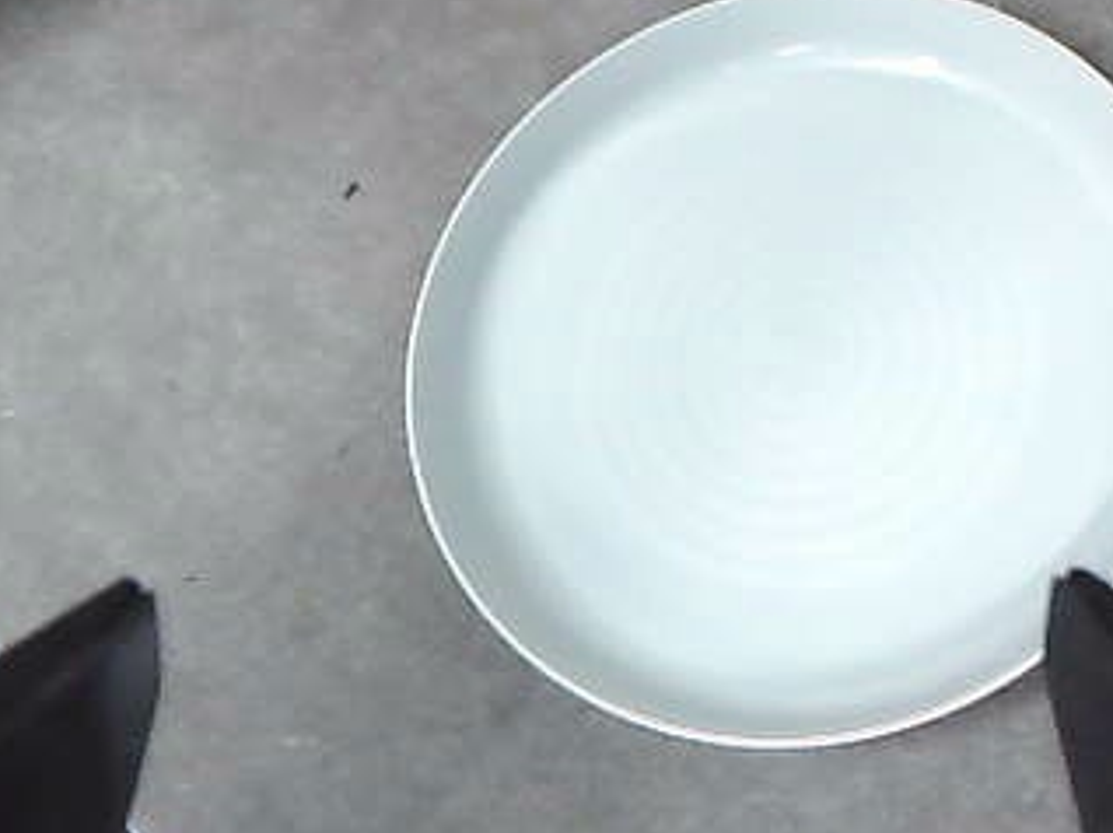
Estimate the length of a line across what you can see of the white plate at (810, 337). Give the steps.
Actual size ≈ 18.4 cm
Edges: (511, 638), (1108, 82)
Size in pixels = √((1108 - 511)² + (638 - 82)²) = 816 px
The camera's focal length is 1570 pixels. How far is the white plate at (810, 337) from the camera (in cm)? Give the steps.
Distance from the camera = focal length × actual size / size in pixels = 1570 × 18.4 / 816 = 35.4 cm
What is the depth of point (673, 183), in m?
0.400
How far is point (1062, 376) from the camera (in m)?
0.346
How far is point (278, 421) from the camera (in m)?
0.416
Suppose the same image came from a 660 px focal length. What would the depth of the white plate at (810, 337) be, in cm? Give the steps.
Distance from the camera = focal length × actual size / size in pixels = 660 × 18.4 / 816 = 14.9 cm
